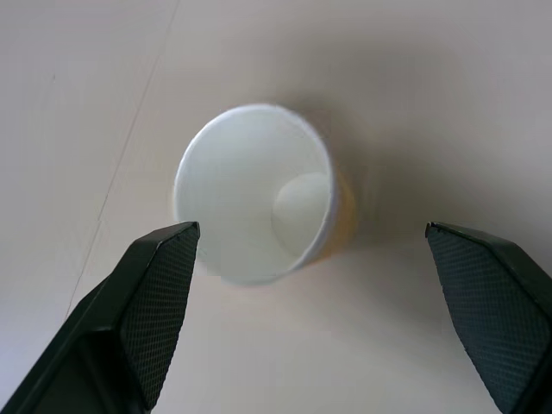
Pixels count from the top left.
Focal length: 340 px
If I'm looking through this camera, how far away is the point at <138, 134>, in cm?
30.7
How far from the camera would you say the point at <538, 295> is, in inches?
2.4
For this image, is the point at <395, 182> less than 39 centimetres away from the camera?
yes
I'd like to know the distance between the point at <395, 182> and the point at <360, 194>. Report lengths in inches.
0.8
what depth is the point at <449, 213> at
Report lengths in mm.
179
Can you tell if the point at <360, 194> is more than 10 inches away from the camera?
no
